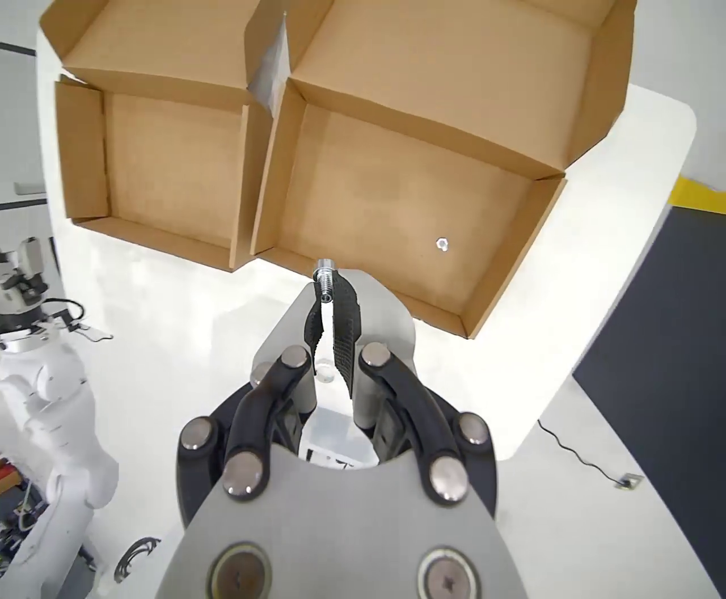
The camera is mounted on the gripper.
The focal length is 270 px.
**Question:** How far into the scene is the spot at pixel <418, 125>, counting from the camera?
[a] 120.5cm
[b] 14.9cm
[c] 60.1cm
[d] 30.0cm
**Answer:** d

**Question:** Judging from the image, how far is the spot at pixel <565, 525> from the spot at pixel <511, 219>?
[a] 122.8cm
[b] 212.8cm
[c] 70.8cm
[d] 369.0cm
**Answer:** b

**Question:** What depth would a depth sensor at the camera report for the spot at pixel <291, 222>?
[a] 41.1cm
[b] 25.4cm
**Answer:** a

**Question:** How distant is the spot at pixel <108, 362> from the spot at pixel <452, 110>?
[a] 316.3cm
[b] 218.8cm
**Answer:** b

